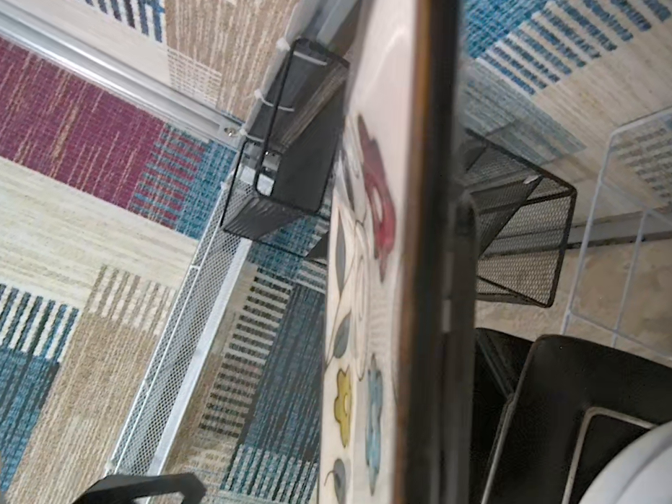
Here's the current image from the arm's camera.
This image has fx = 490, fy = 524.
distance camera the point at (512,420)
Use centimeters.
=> 25.5 cm.
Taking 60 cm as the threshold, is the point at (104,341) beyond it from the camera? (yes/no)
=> Yes.
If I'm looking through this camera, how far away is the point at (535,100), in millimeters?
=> 431 mm.
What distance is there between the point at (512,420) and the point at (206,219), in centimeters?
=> 62.6 cm.
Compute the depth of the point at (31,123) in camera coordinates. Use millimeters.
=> 741 mm.
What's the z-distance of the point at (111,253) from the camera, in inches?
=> 29.7 in.
